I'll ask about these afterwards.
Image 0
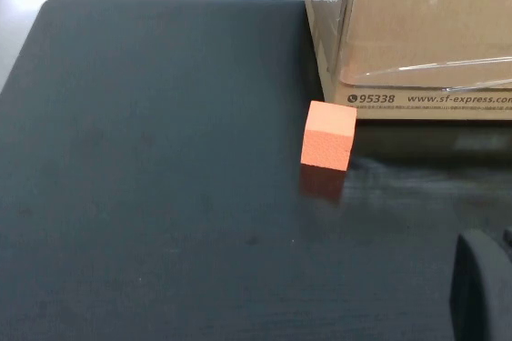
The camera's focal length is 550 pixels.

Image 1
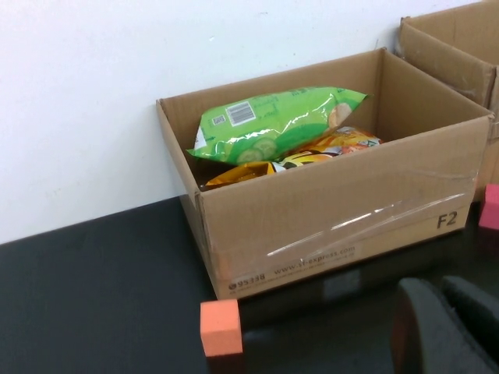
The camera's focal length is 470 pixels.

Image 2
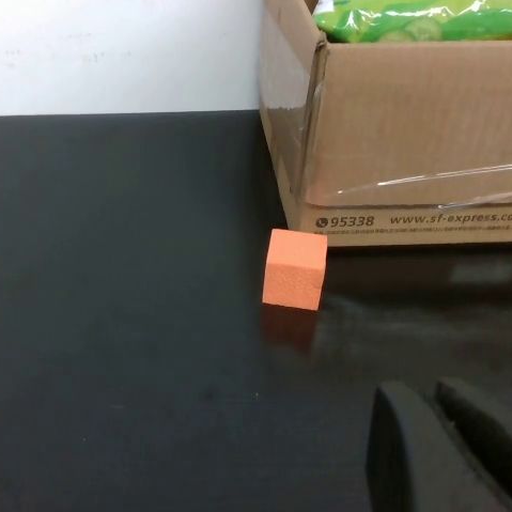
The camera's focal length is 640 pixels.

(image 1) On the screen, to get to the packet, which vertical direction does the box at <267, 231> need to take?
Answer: up
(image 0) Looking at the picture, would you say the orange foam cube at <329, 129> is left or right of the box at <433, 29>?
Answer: left
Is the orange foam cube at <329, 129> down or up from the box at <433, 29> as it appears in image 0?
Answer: down
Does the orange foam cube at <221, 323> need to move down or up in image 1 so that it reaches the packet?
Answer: up
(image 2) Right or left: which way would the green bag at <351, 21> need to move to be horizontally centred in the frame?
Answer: left
